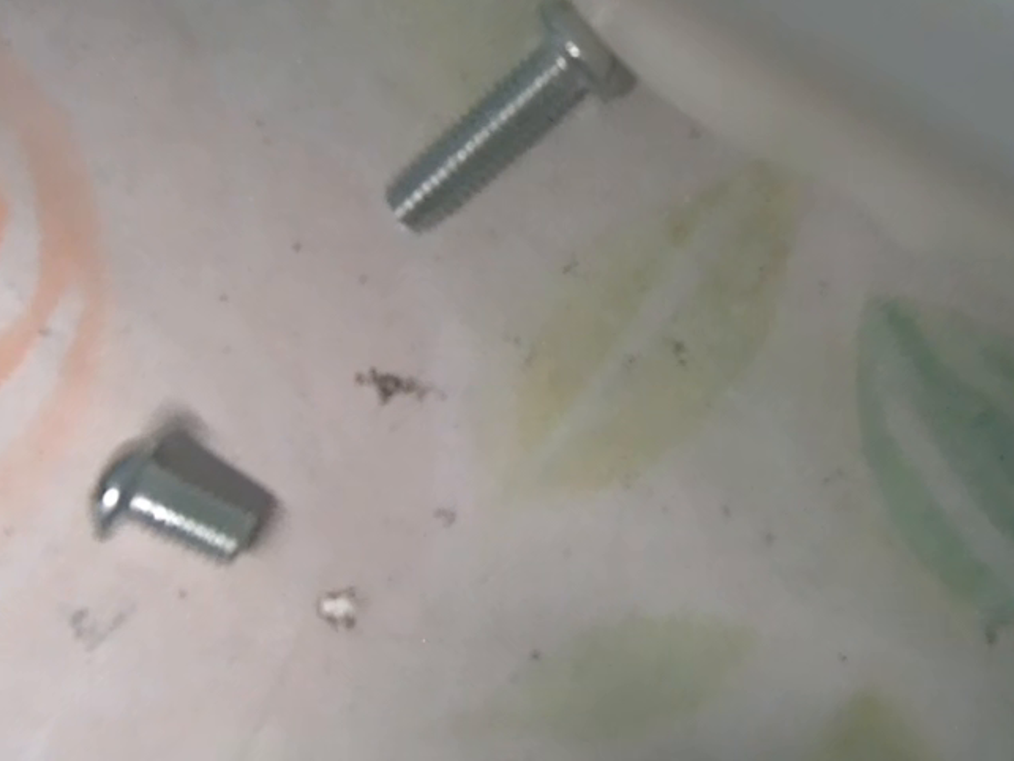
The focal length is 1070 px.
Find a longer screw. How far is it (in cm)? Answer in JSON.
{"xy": [509, 119], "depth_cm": 10.0}
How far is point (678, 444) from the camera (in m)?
0.100
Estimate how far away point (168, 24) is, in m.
0.103
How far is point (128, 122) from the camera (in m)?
0.102
